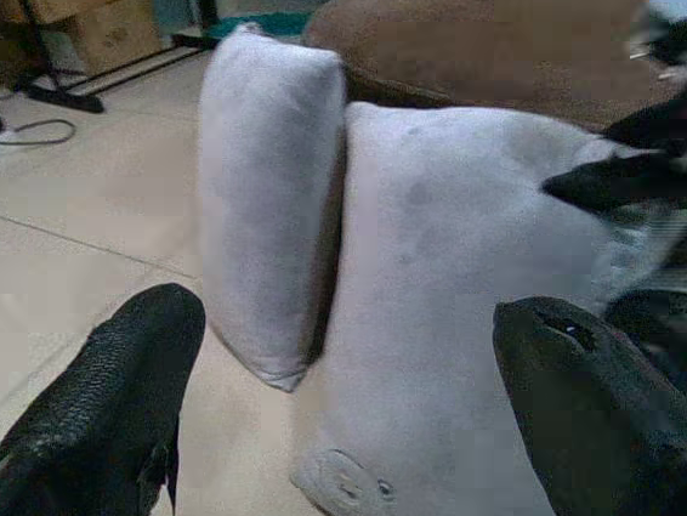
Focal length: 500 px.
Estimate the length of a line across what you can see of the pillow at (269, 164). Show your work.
Real span ≈ 41.6 cm
Opposite edges: (259, 378), (275, 41)
Span in the image = √((275 - 259)² + (378 - 41)²) = 337 px
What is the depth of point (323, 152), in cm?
50.6
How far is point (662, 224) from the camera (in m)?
0.31
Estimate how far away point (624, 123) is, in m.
0.31
